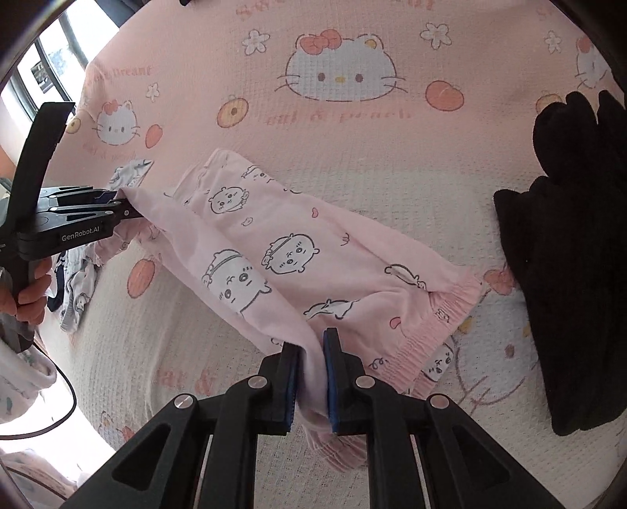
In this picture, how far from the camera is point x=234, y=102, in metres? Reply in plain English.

The depth of point x=234, y=102 is 0.339 metres.

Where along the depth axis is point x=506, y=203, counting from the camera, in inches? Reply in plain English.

From the viewpoint of this photo, point x=506, y=203 is 6.5 inches away.

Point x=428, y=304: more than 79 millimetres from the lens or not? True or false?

true

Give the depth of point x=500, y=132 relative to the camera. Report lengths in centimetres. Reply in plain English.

In camera coordinates, point x=500, y=132 has a depth of 22.5 centimetres.

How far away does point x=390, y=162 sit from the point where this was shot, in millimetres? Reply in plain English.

Along the camera's viewing axis, point x=390, y=162 is 244 millimetres out.

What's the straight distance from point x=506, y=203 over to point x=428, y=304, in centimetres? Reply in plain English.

The real-world distance between point x=506, y=203 and point x=428, y=304 is approximately 12.9 centimetres.

